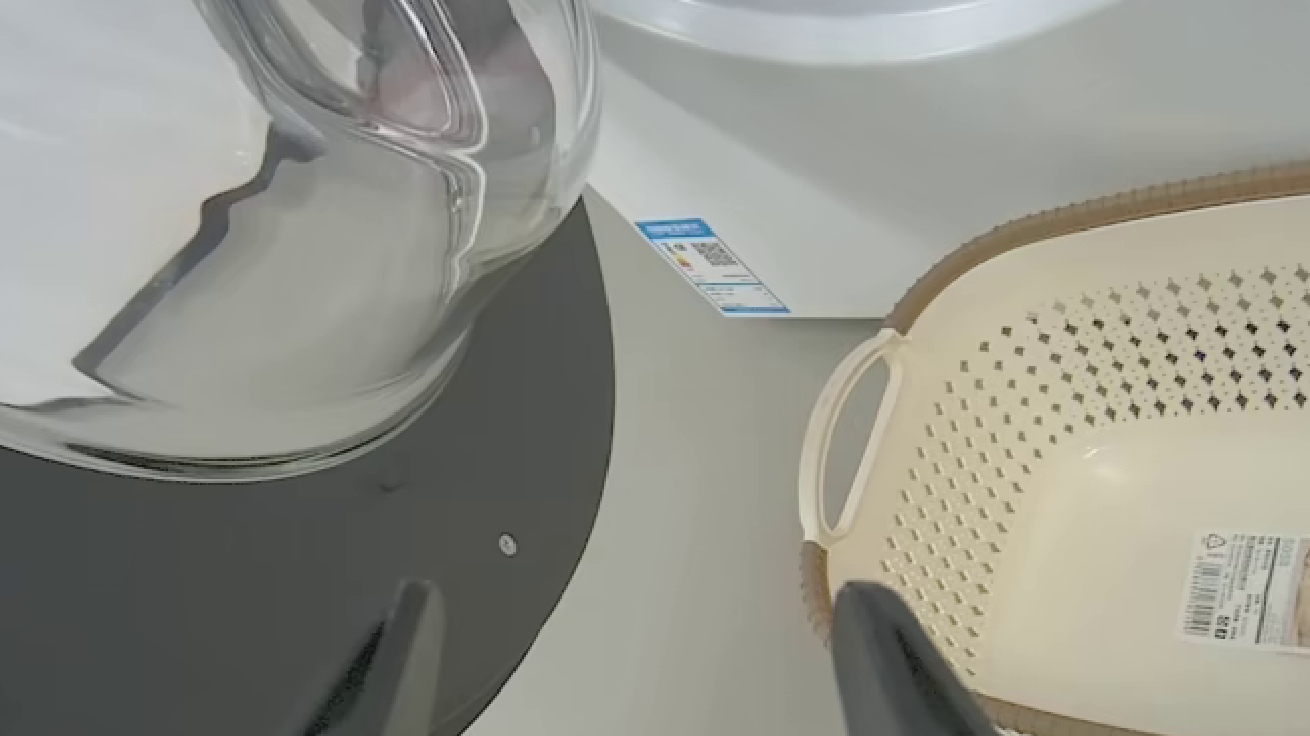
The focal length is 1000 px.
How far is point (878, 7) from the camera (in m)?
0.432
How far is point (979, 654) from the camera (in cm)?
50.7
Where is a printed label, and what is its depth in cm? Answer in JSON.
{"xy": [1282, 589], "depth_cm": 43.5}
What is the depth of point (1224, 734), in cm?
42.4
